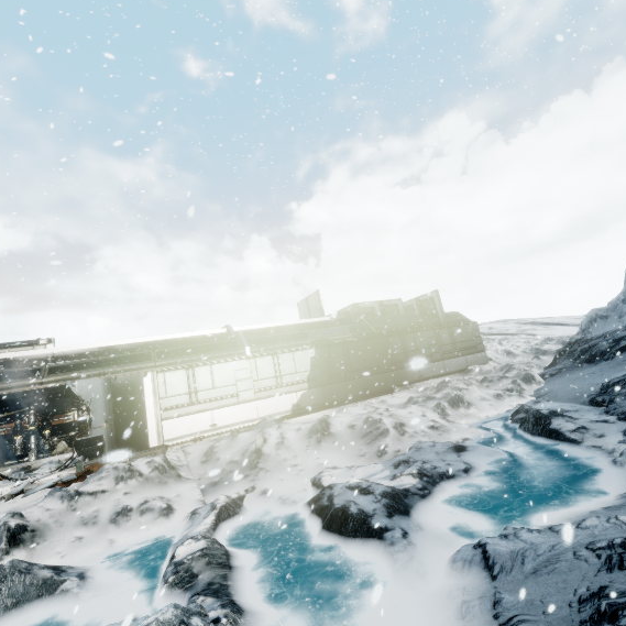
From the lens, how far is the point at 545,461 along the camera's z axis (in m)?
8.32

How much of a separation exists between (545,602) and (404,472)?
4228 millimetres

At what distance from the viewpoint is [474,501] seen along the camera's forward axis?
677cm

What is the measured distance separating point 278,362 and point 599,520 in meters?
12.2

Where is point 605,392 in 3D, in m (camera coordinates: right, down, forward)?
(9.04, 2.46, 11.17)

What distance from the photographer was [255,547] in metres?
6.60

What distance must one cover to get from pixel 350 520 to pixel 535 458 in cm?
543

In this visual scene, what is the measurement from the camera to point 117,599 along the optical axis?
215 inches

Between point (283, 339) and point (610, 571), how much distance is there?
18837 mm

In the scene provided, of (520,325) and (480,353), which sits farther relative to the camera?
(520,325)

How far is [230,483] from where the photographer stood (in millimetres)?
9335

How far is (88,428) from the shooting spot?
37.9ft

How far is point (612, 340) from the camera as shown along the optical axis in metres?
15.8

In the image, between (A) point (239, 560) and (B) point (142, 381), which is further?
(B) point (142, 381)

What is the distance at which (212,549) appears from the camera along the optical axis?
19.2 ft

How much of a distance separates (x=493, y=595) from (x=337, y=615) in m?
1.85

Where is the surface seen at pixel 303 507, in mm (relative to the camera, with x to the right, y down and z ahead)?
(-213, 4090, 7521)

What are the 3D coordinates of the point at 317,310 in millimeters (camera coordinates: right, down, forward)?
(291, -115, 24256)

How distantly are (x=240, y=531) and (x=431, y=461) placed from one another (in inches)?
174

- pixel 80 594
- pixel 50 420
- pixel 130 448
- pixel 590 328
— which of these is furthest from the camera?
pixel 590 328

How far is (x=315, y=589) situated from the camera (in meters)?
5.09

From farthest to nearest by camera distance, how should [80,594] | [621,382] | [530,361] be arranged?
1. [530,361]
2. [621,382]
3. [80,594]

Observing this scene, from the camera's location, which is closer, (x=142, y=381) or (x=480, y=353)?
(x=142, y=381)
